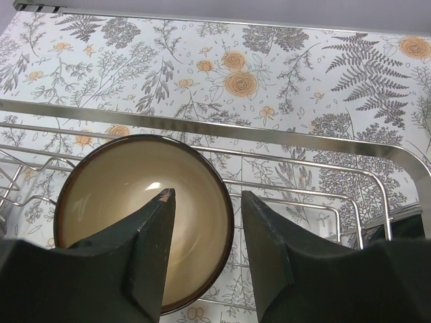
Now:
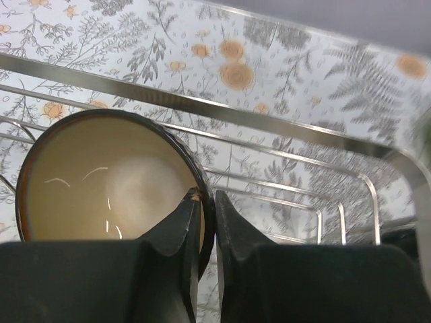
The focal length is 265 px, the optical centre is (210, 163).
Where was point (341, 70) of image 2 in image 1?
[342, 61]
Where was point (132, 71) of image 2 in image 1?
[146, 94]
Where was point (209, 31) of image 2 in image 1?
[211, 46]
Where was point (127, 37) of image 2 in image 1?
[139, 64]
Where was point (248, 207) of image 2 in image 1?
hidden
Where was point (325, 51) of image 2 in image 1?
[324, 46]
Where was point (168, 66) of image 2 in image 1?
[177, 84]
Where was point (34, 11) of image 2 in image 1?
[60, 55]
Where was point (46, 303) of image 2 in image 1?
on the gripper
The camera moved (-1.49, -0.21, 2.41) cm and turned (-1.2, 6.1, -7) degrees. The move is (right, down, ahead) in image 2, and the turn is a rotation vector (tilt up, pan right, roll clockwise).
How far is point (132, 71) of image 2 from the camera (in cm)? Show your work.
In image 1: (146, 94)
Lens distortion: small
Without the rotation = (146, 94) rotated by (1.2, -6.1, 7) degrees = (125, 76)
Shift in x = 125 - 132 = -7 px, too small to triangulate
Depth ~ 28.9 cm
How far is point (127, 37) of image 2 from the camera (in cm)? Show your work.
In image 1: (139, 64)
Lens distortion: small
Without the rotation = (139, 64) rotated by (1.2, -6.1, 7) degrees = (121, 44)
Shift in y = 44 - 37 = 7 px, too small to triangulate
Depth ~ 31.0 cm
